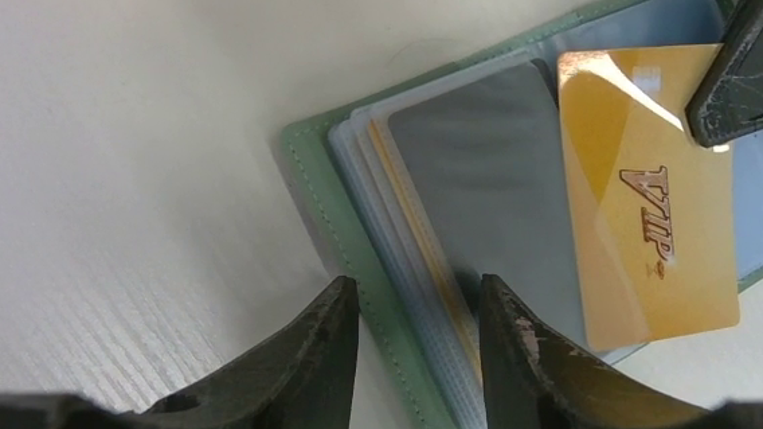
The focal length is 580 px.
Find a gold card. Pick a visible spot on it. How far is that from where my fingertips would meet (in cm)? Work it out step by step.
Where the fingertips would meet: at (417, 290), depth: about 14.9 cm
Gold card: at (648, 180), depth: about 17.1 cm
Ahead = object depth - fingertip depth = 17.1 - 14.9 = 2.2 cm
Right of the fingertips: about 6.7 cm
Down from the fingertips: about -2.9 cm
Distance = sqrt(ahead^2 + right^2 + down^2) = sqrt(2.2^2 + 6.7^2 + (-2.9)^2) = 7.6 cm
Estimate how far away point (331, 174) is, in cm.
15.8
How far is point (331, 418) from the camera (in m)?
0.099
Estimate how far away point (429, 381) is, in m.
0.158
